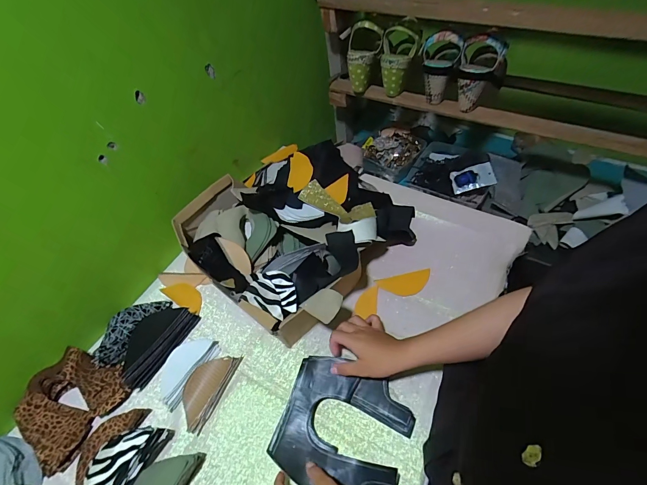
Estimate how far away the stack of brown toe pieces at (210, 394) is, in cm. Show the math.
Opposite edges: (228, 356), (187, 431)
Real size ~ 14.2 cm
Apparent size = sqrt((228 - 187)**2 + (431 - 356)**2) = 85 px
Focal length ~ 330 px
Depth = focal length * real size / apparent size = 330 * 14.2 / 85 = 55.1 cm
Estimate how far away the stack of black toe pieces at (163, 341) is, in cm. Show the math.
Opposite edges: (185, 308), (123, 382)
Real size ~ 17.3 cm
Apparent size = sqrt((185 - 123)**2 + (382 - 308)**2) = 97 px
Depth = focal length * real size / apparent size = 330 * 17.3 / 97 = 58.9 cm
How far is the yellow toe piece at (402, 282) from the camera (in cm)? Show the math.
Opposite edges: (375, 283), (430, 271)
Real size ~ 10.7 cm
Apparent size = sqrt((430 - 375)**2 + (283 - 271)**2) = 56 px
Depth = focal length * real size / apparent size = 330 * 10.7 / 56 = 63.1 cm
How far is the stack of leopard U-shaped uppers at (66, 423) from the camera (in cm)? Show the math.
Opposite edges: (119, 367), (38, 459)
Real size ~ 19.9 cm
Apparent size = sqrt((119 - 38)**2 + (459 - 367)**2) = 123 px
Depth = focal length * real size / apparent size = 330 * 19.9 / 123 = 53.4 cm
